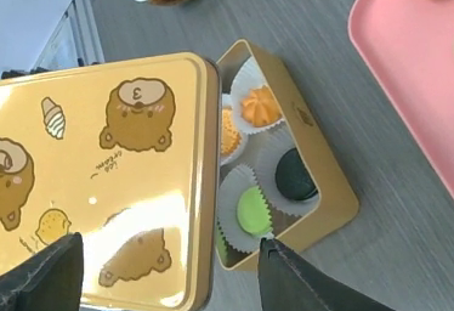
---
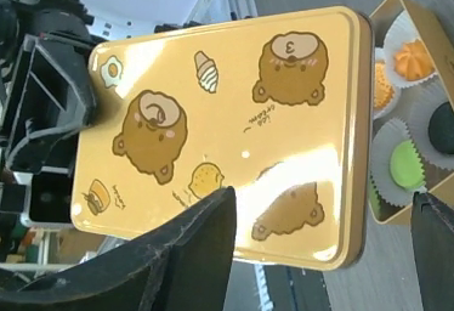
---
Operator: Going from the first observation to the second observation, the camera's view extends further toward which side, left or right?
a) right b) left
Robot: b
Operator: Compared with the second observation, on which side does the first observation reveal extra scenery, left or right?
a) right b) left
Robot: a
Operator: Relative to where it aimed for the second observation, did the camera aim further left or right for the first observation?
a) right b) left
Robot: a
